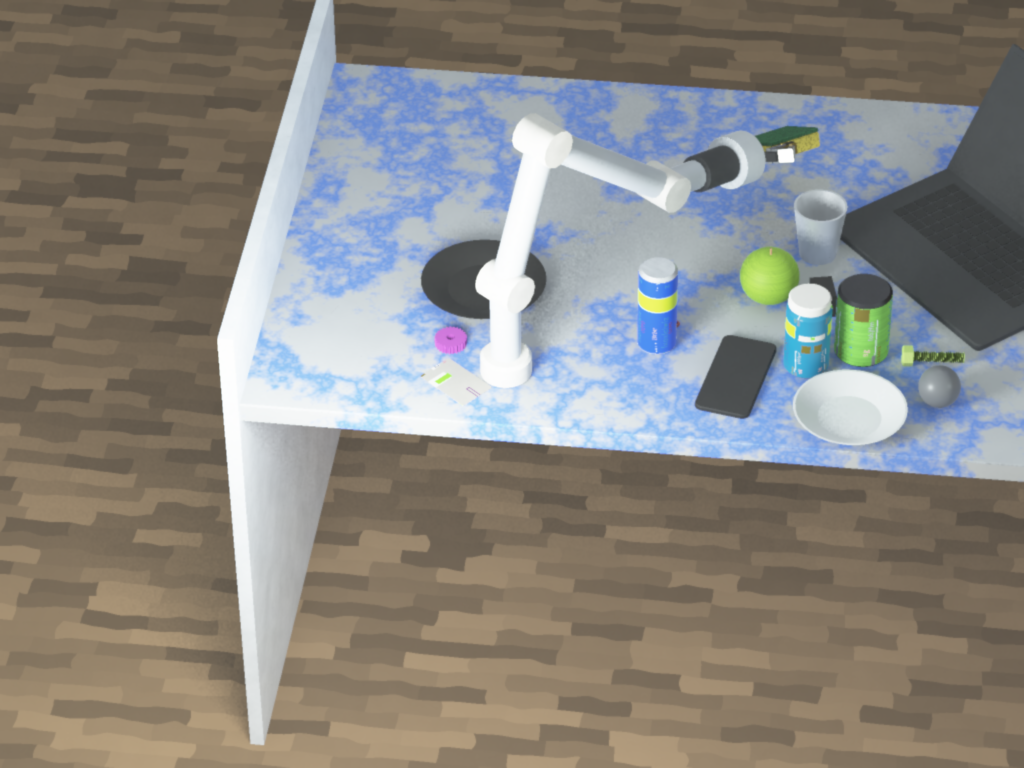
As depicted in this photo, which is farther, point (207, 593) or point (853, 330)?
point (207, 593)

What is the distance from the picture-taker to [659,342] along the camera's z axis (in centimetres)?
487.7

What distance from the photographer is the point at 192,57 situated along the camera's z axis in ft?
21.458

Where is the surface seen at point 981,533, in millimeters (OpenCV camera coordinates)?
(728, 232, 5572)

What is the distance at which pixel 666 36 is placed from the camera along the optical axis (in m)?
6.578

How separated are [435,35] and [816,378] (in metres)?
1.950

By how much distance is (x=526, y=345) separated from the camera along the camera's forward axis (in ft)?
15.959

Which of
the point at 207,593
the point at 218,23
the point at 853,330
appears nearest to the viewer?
the point at 853,330

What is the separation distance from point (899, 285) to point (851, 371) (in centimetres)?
21.6

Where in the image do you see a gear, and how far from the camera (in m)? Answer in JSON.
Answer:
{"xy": [450, 340], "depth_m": 4.904}

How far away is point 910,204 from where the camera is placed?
512.1cm

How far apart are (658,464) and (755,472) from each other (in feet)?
0.505

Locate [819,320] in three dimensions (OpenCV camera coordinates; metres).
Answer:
(0.409, -0.085, 4.786)

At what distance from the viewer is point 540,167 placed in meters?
4.673

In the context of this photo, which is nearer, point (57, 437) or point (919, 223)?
point (919, 223)

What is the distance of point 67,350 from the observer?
592.1 cm

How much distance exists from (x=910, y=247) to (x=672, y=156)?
0.399 metres

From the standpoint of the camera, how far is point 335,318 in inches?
195.30

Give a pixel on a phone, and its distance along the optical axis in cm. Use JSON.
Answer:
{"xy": [735, 376], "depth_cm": 484.9}
